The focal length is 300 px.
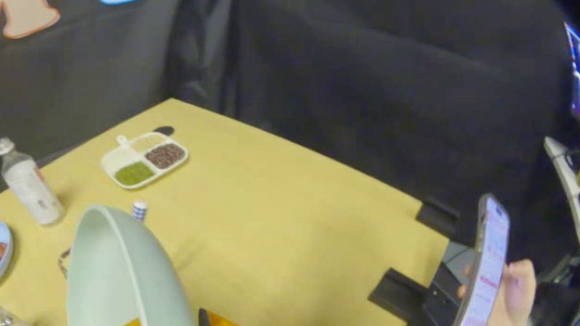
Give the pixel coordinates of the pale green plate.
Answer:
[125,296]

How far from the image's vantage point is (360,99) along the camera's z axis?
0.93 metres

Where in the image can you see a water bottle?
(30, 182)

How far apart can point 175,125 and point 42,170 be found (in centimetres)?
37.4

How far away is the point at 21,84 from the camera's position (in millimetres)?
534

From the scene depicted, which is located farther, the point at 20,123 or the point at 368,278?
the point at 20,123

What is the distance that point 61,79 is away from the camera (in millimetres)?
628

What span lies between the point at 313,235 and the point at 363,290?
0.421 ft

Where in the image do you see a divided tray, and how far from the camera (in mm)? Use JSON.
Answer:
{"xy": [144, 159], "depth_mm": 600}

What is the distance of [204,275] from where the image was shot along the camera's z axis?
1.259 feet

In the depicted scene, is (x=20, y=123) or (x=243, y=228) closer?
(x=243, y=228)

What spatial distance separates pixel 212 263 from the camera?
40.4 cm

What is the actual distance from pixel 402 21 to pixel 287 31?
0.39 metres

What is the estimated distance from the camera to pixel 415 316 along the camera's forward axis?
0.33 meters

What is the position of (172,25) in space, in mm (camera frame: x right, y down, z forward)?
(-333, -528, 848)

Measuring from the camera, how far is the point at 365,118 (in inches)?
37.31

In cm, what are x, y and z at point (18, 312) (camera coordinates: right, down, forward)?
(-38.0, 25.4, 25.8)

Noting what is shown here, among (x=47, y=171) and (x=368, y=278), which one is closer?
(x=368, y=278)

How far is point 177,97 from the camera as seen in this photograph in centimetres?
98.8

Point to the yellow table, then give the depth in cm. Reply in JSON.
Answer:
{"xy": [308, 241], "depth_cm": 45.3}

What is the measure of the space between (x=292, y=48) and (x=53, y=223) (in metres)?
0.90
